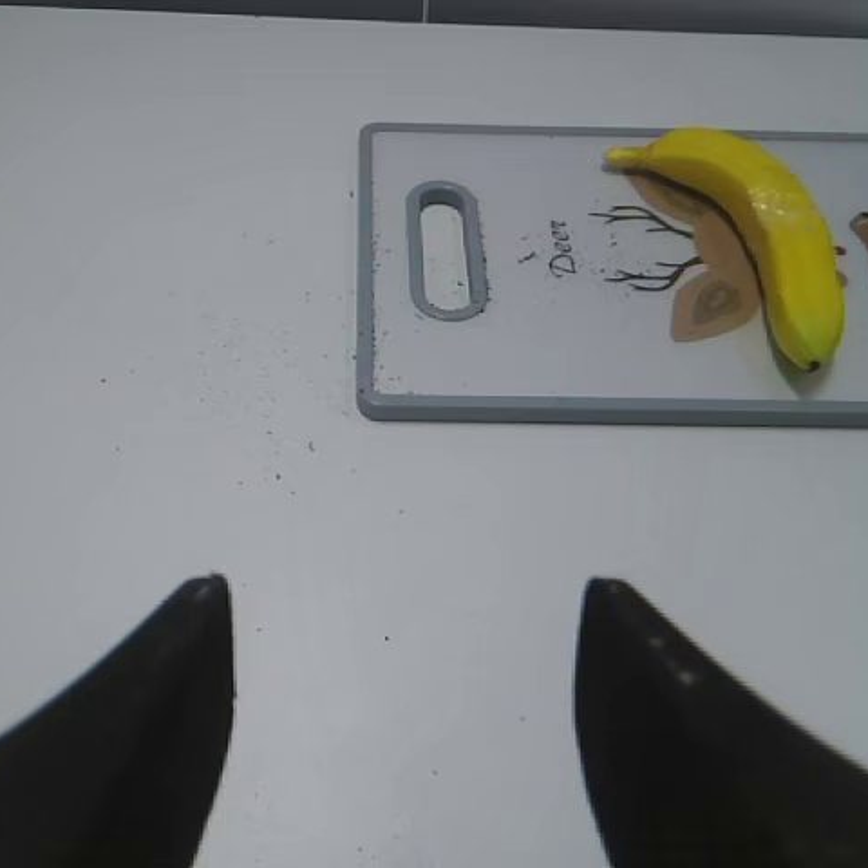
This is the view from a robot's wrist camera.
I need to move sideways to line up with the plastic banana at <765, 225>, and the move is 18.6 centimeters to the right.
The distance from the camera to the plastic banana at <765, 225> is 45.4 centimeters.
In the pointing direction, the distance still to close between the jaws and the cutting board at <530, 380> is 30.2 centimeters.
In this image, the cutting board at <530, 380> sits on the gripper's right.
